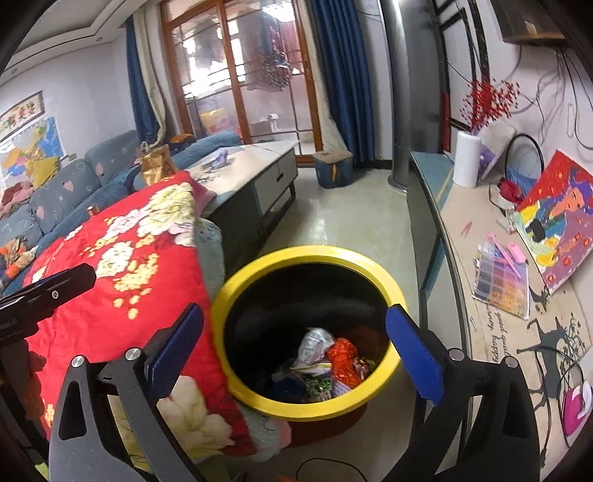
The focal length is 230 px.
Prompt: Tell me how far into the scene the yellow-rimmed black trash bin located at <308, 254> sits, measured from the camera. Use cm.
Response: It's 37.9 cm away.

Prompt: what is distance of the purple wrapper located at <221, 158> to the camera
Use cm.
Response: Roughly 117.9 cm from the viewpoint.

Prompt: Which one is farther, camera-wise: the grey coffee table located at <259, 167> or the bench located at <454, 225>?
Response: The farther one is the grey coffee table.

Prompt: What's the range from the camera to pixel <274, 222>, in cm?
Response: Around 136.7 cm.

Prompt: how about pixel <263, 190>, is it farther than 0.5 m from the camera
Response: yes

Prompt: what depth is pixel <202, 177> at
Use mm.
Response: 1099 mm.

